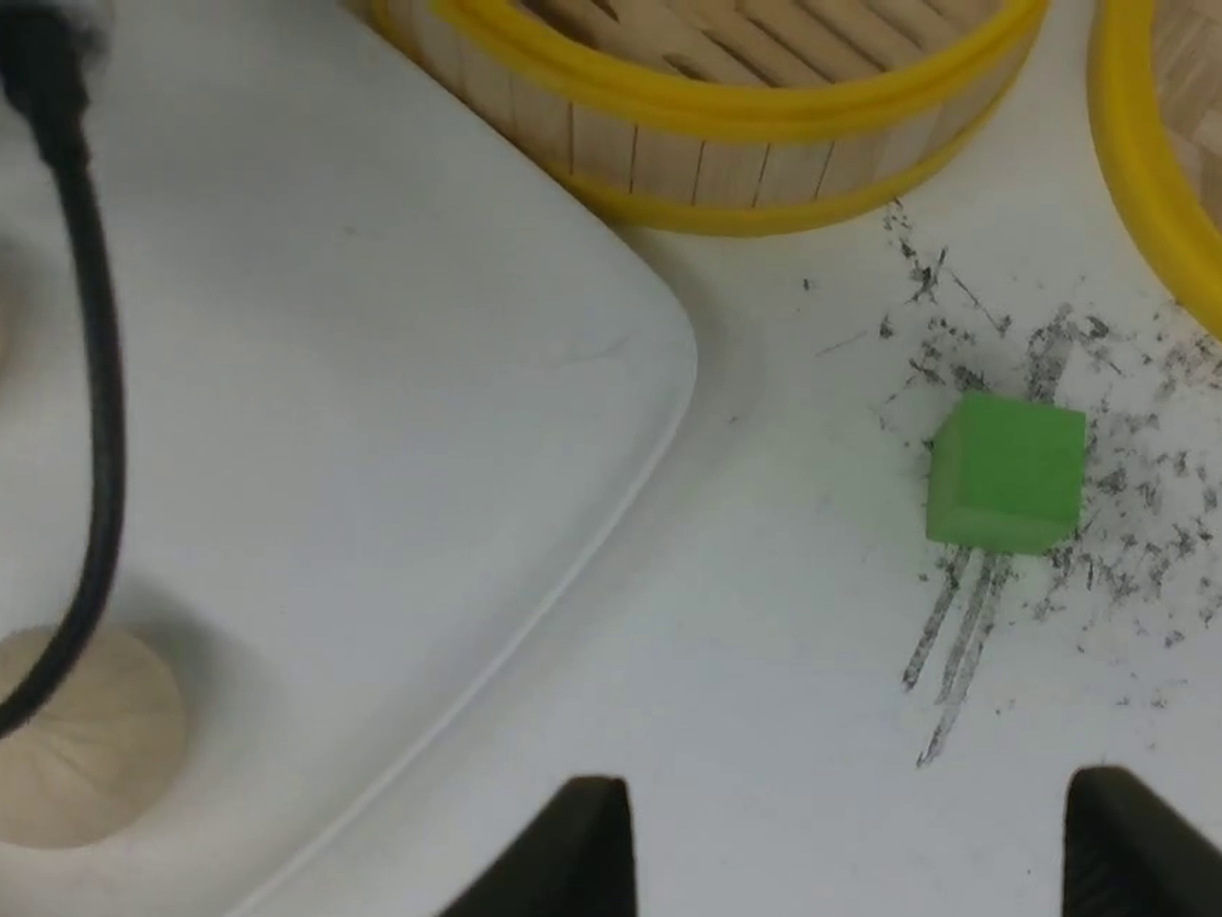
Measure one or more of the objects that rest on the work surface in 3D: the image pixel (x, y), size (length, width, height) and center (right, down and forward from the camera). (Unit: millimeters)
green cube: [1006, 476], [39, 36, 36], [109, 7, 357] mm

